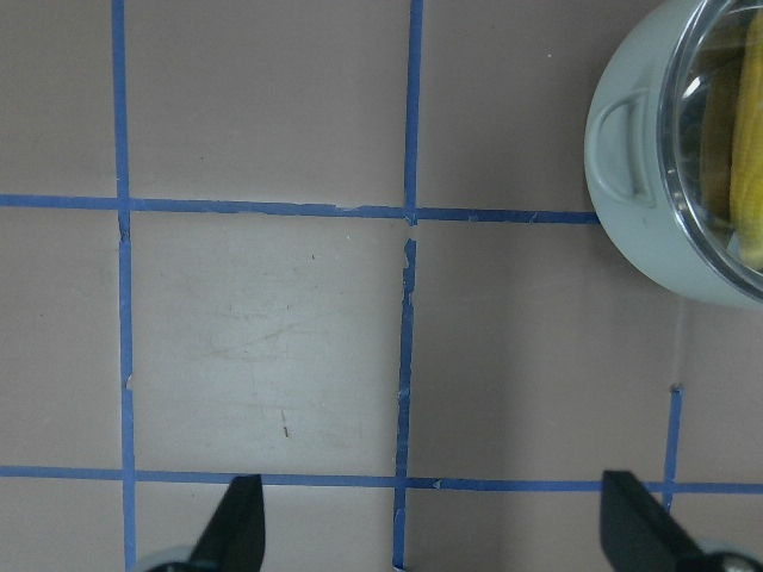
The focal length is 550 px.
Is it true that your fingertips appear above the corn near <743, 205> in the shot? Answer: No.
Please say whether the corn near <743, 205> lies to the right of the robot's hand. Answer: Yes.
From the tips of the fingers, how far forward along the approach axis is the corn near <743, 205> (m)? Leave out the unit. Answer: 0.24
